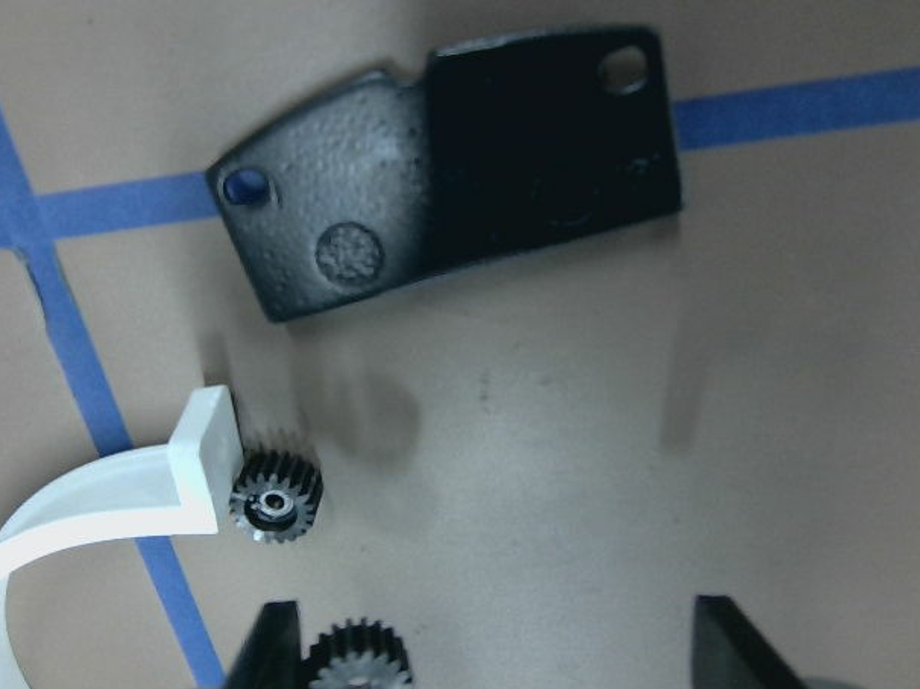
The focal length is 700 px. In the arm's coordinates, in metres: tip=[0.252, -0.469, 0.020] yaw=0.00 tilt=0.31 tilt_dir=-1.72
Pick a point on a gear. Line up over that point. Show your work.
Gear: pixel (277, 492)
Going straight down, the gripper lands at: (490, 537)
Offset right in the image ≈ -0.053 m
Offset up in the image ≈ 0.020 m
Image right, in the arm's axes = (cos(yaw), sin(yaw)) = (cos(0.00), sin(0.00)) = (1.000, 0.000)
Image up, in the arm's axes = (-sin(yaw), cos(yaw)) = (0.000, 1.000)
Move = offset right × image right + offset up × image up = -0.053 × (1.000, 0.000) + 0.020 × (0.000, 1.000) = (-0.053, 0.020) m
Target = tip + move = (0.252, -0.469) + (-0.053, 0.020) = (0.199, -0.449) m
Distance to move = √((-0.053)² + 0.020²) = 0.057 m
Lined up to begin with (within 0.02 m)? 0.057 ≥ 0.02, so no
